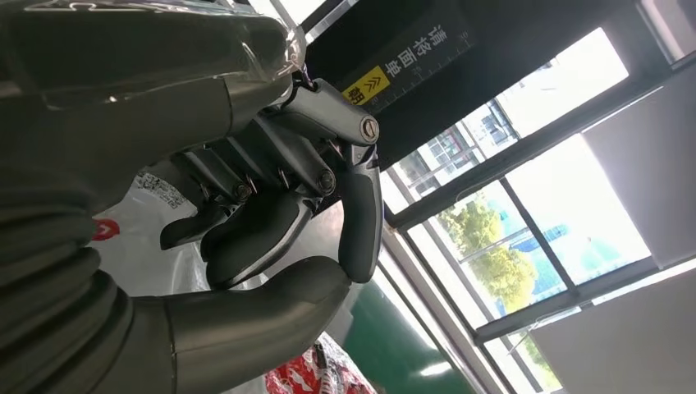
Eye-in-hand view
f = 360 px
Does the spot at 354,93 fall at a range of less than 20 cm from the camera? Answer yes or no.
No
